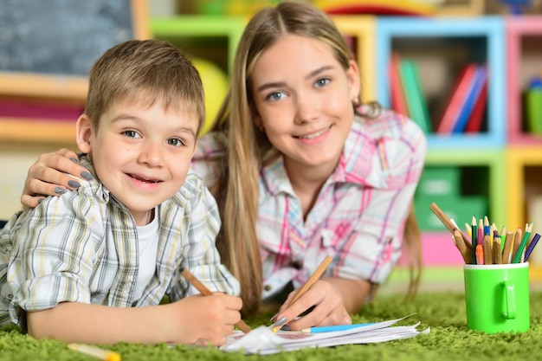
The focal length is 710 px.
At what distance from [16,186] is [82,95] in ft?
1.13

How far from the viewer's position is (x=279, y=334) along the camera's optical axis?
100 cm

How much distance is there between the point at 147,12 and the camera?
92.4 inches

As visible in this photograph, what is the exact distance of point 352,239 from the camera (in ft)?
4.84

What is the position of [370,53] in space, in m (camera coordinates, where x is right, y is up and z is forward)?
(0.33, 0.43, 2.41)

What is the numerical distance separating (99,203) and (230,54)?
145 centimetres

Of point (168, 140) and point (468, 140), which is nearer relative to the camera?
point (168, 140)

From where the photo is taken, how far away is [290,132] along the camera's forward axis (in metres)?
1.37

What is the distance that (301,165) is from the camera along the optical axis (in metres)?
1.50

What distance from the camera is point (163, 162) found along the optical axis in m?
1.04

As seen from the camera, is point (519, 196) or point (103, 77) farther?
point (519, 196)

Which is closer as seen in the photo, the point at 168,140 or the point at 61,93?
the point at 168,140

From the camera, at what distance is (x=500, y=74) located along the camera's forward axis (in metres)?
2.42

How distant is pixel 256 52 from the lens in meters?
1.40

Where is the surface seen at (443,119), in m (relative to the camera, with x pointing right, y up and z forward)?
(0.59, 0.21, 2.44)

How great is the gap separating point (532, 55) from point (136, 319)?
2282 millimetres

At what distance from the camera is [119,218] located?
1.09 m

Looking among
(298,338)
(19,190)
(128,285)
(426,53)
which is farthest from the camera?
(426,53)

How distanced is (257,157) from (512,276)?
62 centimetres

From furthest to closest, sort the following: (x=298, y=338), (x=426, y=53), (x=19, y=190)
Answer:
(x=426, y=53) > (x=19, y=190) > (x=298, y=338)

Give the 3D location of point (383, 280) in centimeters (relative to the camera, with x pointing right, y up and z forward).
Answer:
(23, -21, 150)

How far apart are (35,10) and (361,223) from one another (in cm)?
132

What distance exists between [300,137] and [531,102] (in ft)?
4.54
